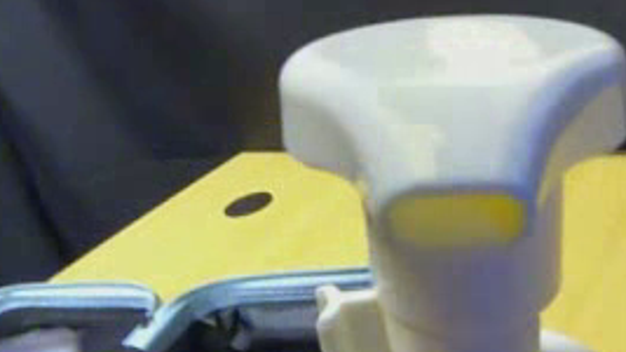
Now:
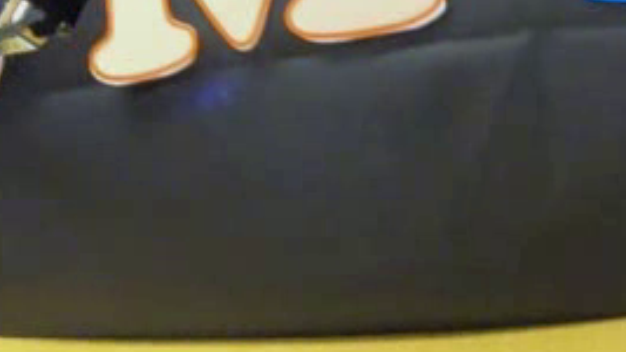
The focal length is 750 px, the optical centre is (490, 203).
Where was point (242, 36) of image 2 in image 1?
out of view
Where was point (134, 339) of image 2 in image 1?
hidden
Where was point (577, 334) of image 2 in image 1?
out of view
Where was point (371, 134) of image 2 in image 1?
out of view
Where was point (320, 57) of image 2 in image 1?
out of view
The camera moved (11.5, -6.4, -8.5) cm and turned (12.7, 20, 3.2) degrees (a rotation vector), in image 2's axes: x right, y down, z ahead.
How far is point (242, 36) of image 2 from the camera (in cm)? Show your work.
Same point in image 1: out of view, so can't triangulate
Depth ≈ 69.4 cm
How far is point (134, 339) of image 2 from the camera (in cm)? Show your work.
Same point in image 1: hidden, so can't triangulate
Depth ≈ 80.8 cm
